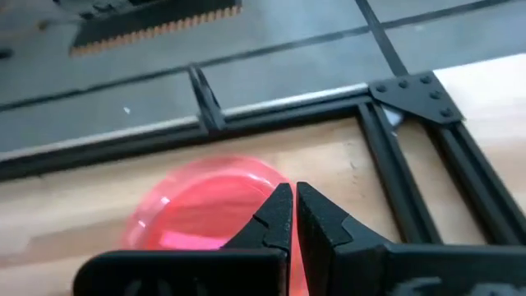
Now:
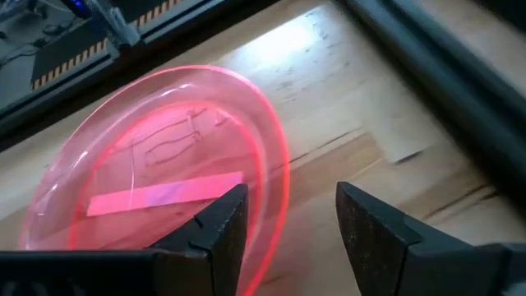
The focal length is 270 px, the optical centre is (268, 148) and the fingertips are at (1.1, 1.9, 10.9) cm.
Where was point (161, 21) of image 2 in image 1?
[241, 114]
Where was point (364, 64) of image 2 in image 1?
[375, 200]
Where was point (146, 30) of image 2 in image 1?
[229, 116]
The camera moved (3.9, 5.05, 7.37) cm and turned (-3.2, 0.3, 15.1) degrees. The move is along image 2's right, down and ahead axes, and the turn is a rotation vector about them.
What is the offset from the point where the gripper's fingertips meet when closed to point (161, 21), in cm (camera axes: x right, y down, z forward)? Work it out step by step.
Match in image 1: (241, 114)
Lens distortion: small
With the camera's turn undone = (241, 114) rotated by (3.2, -0.3, -15.1) degrees = (229, 107)
Disparity in y = 107 - 21 = 86 px
Pixels from centre = 107 - 148 = -41 px
Depth = (focal length * move down - pixels from centre * move ahead) / disparity = (270 * 5.05 - (-41) * 7.37) / 86 = (1363.5 - (-302.17)) / 86 = 1665.67 / 86 = 19.4 cm
Right of the camera = (x - centre x) * depth / focal length = (161 - 268) * 19.4 / 270 = -7.7 cm
Down from the camera = (y - centre y) * depth / focal length = (21 - 148) * 19.4 / 270 = -9.1 cm
Offset = (right, down, depth) - fingertips = (-7.7, -9.1, 19.4) - (1.1, 1.9, 10.9) = (-8.8, -11.0, 8.5) cm
Would closing now pinch that exact spot? no
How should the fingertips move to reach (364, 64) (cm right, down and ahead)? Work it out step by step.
Match in image 1: (375, 200)
Lens distortion: small
With the camera's turn undone = (375, 200) rotated by (3.2, -0.3, -15.1) degrees = (381, 155)
Disparity in y = 155 - 64 = 91 px
Pixels from centre = 155 - 148 = 7 px
Depth = (focal length * move down - pixels from centre * move ahead) / disparity = (270 * 5.05 - 7 * 7.37) / 91 = (1363.5 - 51.59) / 91 = 1311.91 / 91 = 14.4 cm
Right of the camera = (x - centre x) * depth / focal length = (364 - 268) * 14.4 / 270 = 5.1 cm
Down from the camera = (y - centre y) * depth / focal length = (64 - 148) * 14.4 / 270 = -4.5 cm
Offset = (right, down, depth) - fingertips = (5.1, -4.5, 14.4) - (1.1, 1.9, 10.9) = (4.0, -6.4, 3.5) cm
Would closing now pinch that exact spot? no
